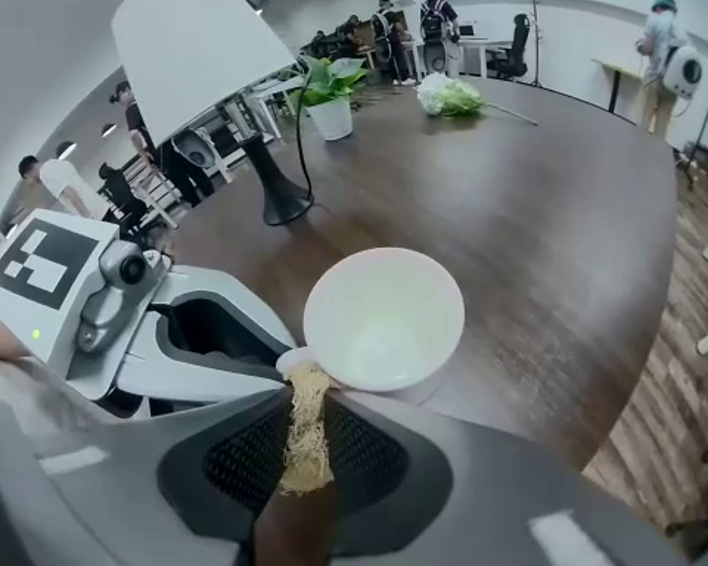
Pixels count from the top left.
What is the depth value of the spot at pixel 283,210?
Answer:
About 34.0 cm from the camera.
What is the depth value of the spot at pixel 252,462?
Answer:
About 6.9 cm from the camera.
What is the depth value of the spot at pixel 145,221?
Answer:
About 228.1 cm from the camera.
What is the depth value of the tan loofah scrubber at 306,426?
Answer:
About 10.6 cm from the camera.
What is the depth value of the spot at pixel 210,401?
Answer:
About 9.3 cm from the camera.
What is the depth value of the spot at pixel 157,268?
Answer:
About 11.3 cm from the camera.
